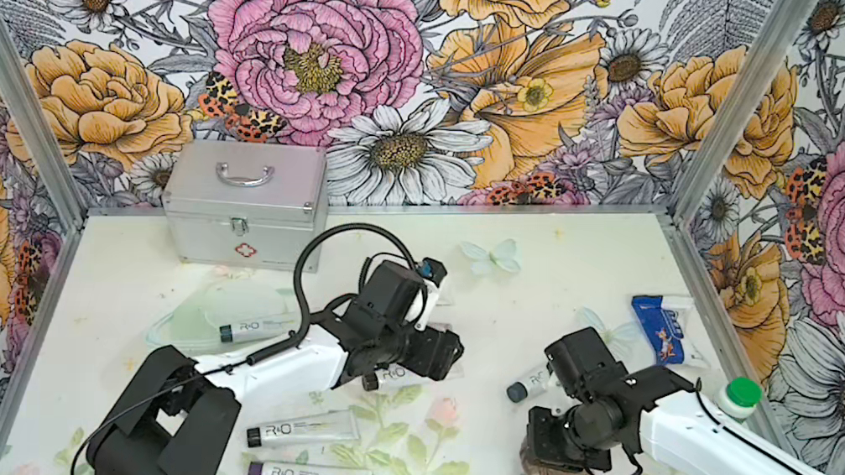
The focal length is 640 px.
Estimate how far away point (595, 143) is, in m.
1.159
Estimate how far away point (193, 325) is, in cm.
106.8
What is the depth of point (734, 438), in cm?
53.8
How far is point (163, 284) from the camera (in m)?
1.127
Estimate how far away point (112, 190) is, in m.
1.245
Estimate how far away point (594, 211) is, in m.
1.275
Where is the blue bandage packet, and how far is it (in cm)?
(665, 331), 102.1 cm
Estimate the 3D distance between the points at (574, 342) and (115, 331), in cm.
74.0
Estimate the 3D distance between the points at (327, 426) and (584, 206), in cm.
70.7
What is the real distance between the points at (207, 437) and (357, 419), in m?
0.480
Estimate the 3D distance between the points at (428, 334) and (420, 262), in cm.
9.4
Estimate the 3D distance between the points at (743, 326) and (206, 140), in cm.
99.3
